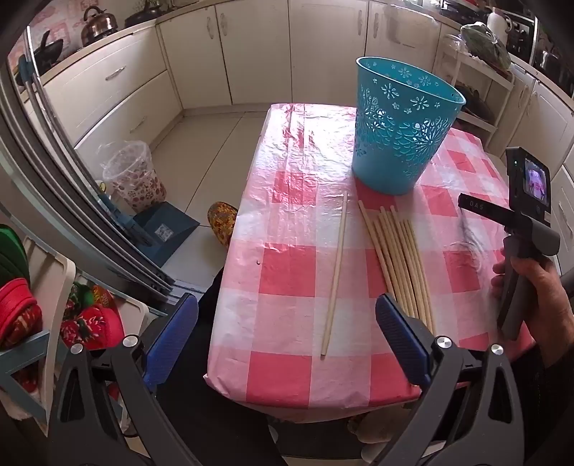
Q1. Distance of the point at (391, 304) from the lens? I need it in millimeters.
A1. It's 96 mm away.

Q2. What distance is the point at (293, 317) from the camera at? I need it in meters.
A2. I'd estimate 0.20 m.

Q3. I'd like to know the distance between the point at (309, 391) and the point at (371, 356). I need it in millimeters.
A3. I get 66 mm.

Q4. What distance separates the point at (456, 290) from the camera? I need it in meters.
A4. About 0.20 m.

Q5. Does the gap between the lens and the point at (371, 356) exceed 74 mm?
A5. yes

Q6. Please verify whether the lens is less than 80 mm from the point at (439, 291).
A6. no

